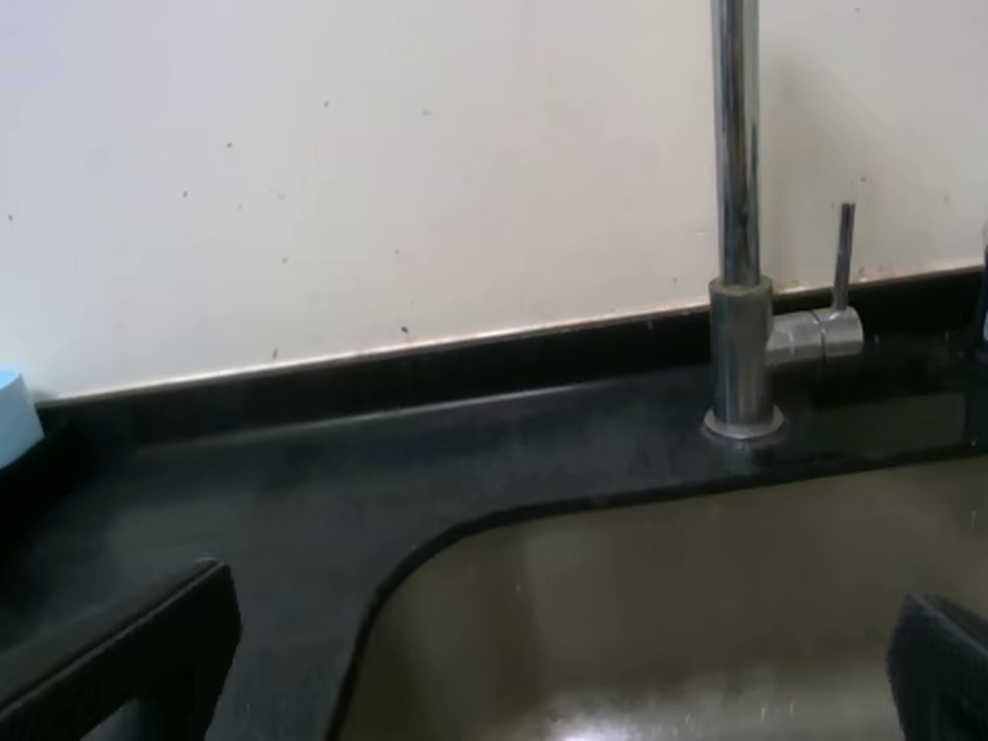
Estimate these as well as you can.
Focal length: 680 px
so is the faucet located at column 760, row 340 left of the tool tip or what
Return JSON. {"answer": false}
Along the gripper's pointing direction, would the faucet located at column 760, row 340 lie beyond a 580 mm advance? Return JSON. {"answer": false}
